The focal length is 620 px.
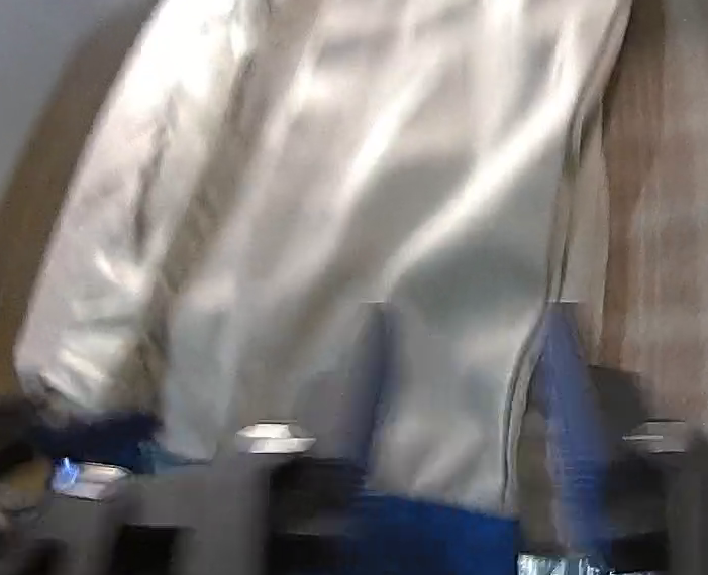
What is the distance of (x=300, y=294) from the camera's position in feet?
1.130

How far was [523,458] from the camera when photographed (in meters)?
0.231

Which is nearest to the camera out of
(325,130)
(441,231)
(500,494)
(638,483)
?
(638,483)

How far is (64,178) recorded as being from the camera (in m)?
2.102

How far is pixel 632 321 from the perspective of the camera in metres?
0.226

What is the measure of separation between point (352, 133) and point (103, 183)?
0.485m

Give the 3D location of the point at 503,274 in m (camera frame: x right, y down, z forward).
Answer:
(0.065, -0.005, 0.268)

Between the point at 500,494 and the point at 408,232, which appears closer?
the point at 500,494

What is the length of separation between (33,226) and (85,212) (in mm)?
1625

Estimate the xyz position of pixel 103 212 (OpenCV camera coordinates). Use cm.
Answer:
(-29.6, -7.6, 68.8)

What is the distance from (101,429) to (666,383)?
226 mm

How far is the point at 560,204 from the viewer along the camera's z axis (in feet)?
0.851

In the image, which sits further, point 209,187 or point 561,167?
point 209,187

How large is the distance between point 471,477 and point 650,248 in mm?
118

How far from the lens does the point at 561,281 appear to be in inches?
9.78

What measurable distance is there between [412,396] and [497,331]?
4.8 cm

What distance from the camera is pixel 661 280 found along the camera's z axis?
22.3cm

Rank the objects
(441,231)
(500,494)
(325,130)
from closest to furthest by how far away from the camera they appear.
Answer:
(500,494)
(441,231)
(325,130)

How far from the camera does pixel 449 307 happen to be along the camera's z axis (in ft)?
0.917

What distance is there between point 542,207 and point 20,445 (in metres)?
0.253

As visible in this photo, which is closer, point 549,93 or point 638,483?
point 638,483

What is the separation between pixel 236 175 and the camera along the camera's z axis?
0.421 metres

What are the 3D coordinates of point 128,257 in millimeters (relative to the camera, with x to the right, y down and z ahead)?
(-168, -16, 445)
